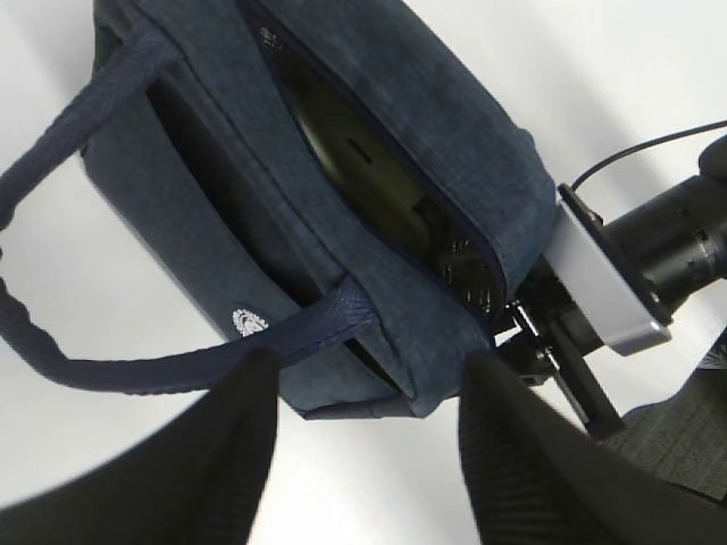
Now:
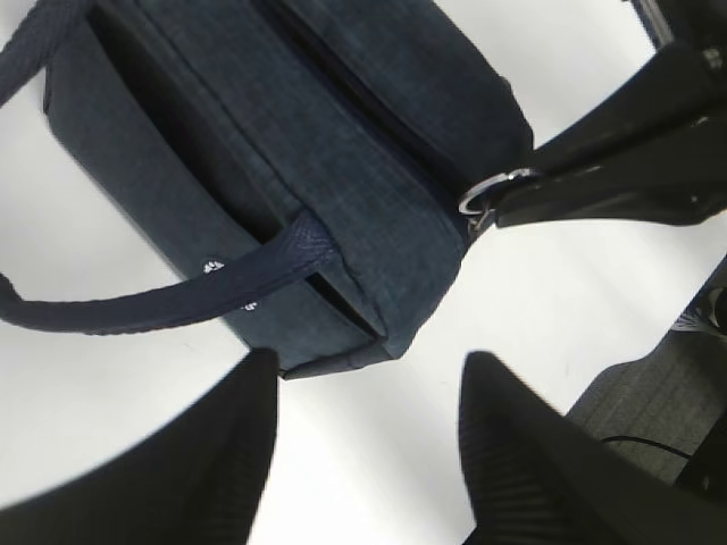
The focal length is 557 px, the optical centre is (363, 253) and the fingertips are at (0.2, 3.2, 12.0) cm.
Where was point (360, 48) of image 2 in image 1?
[390, 102]
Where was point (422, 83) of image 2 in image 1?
[447, 136]
